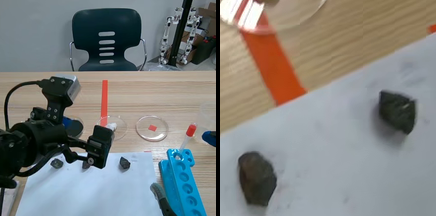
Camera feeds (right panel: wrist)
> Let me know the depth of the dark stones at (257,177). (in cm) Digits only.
19.6
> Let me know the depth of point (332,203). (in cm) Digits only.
22.5
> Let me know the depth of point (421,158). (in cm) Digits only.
24.5
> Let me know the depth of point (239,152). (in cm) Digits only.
21.6
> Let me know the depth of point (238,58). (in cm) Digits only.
22.6
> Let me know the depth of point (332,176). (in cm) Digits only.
22.8
